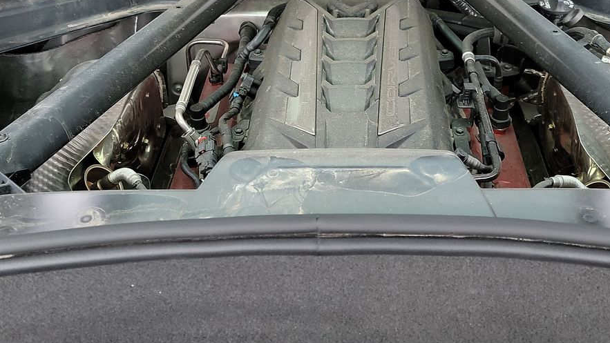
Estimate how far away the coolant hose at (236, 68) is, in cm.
126.4
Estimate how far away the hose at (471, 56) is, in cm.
122.7
